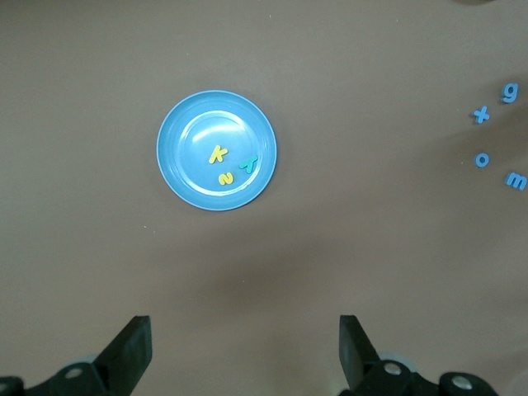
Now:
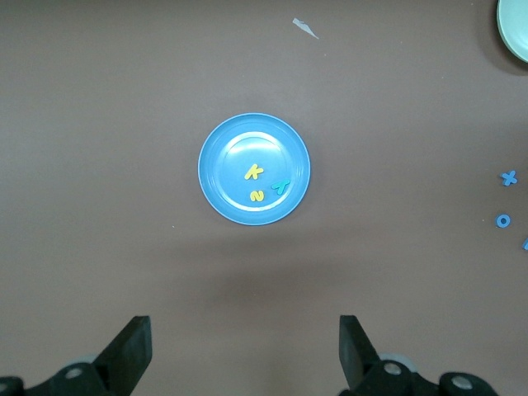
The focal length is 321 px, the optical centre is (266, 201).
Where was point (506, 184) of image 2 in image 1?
[480, 121]
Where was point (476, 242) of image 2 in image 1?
[458, 187]
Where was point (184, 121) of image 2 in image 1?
[134, 113]
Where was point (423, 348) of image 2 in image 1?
[423, 303]
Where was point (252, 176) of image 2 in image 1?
[216, 159]
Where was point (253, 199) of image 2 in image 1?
[222, 182]
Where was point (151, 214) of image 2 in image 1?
[119, 218]
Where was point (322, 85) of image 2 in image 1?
[273, 49]
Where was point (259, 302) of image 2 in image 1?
[249, 288]
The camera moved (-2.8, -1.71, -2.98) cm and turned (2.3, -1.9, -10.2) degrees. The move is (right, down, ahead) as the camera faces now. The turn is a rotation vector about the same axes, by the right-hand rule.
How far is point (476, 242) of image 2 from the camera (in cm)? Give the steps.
Same point in image 1: (458, 187)
Lens distortion: small
Corrected for the turn = (458, 187) rotated by (-2.3, 1.9, 10.2) degrees = (471, 236)
Disparity in y = 236 - 242 = -6 px, too small to triangulate
Depth by eye ≈ 60.4 cm
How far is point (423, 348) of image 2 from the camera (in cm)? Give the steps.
Same point in image 1: (423, 303)
Lens distortion: small
Corrected for the turn = (423, 303) rotated by (-2.3, 1.9, 10.2) degrees = (416, 347)
Disparity in x = 416 - 423 = -7 px, too small to triangulate
Depth by eye ≈ 62.6 cm
